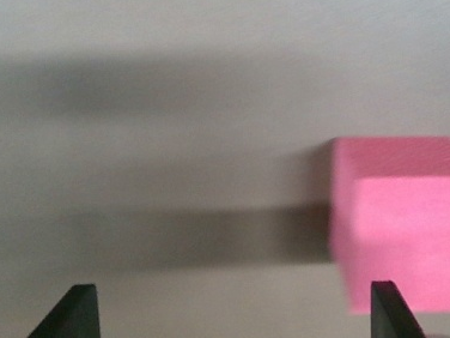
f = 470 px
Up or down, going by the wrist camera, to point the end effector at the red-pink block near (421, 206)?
Up.
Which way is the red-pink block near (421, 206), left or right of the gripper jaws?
Right.
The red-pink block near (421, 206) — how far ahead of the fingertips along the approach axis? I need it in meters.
0.022 meters.
